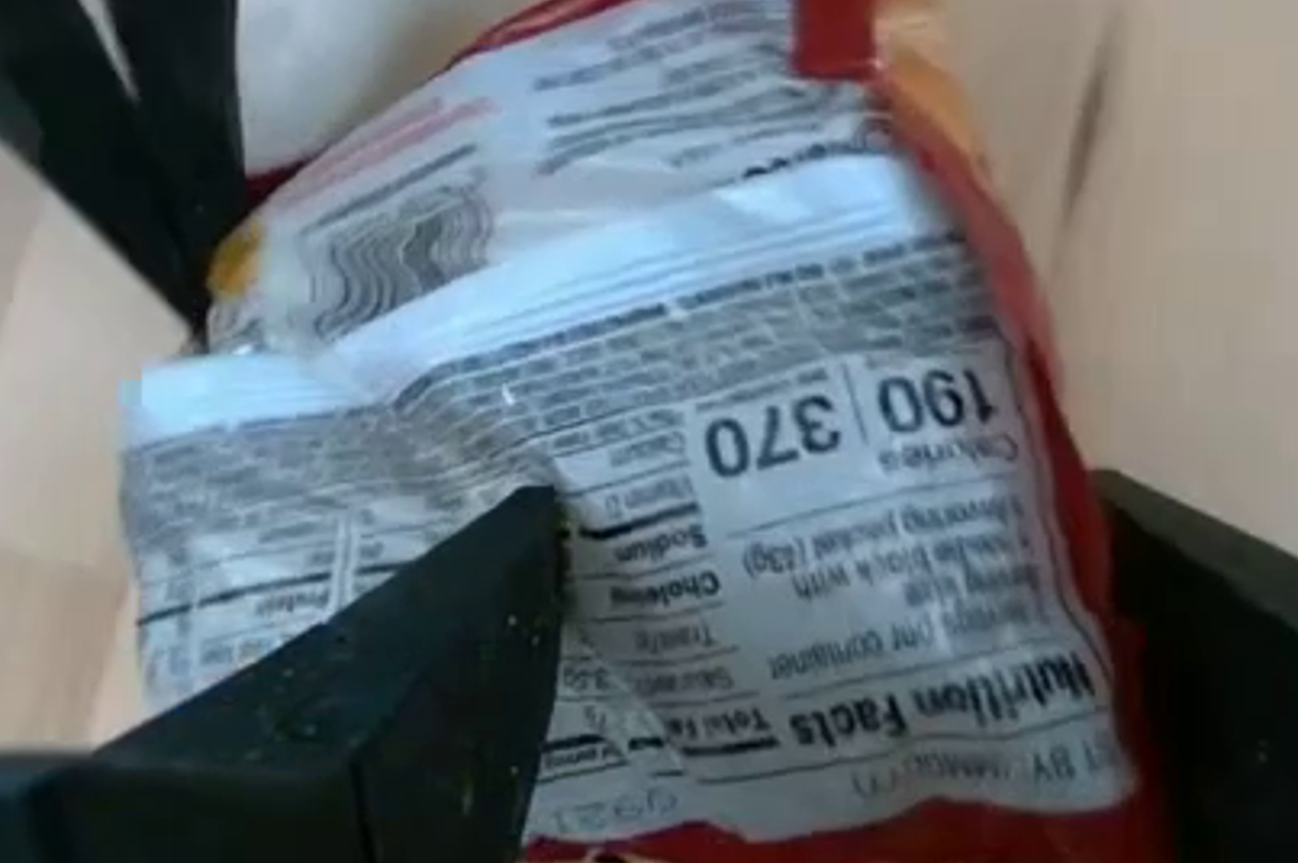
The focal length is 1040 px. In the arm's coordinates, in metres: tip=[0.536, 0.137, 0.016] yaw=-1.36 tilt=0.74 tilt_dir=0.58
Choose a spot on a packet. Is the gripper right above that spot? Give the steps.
Packet: at (642, 497)
Spot straight below the gripper: (811, 545)
Error right in the image ≈ -0.013 m
Error up in the image ≈ 0.003 m
Image right, in the arm's axes = (cos(yaw), sin(yaw)) = (cos(-1.36), sin(-1.36)) = (0.209, -0.978)
Image up, in the arm's axes = (-sin(yaw), cos(yaw)) = (0.978, 0.209)
Move = error right · image right + error up · image up = -0.013 · (0.209, -0.978) + 0.003 · (0.978, 0.209) = (0.000, 0.013) m
Goal = tip + move = (0.536, 0.137) + (0.000, 0.013) = (0.536, 0.150) m
Distance to move = √(0.000² + 0.013²) = 0.013 m
Lined up (within 0.02 m)? 0.013 < 0.02, so yes
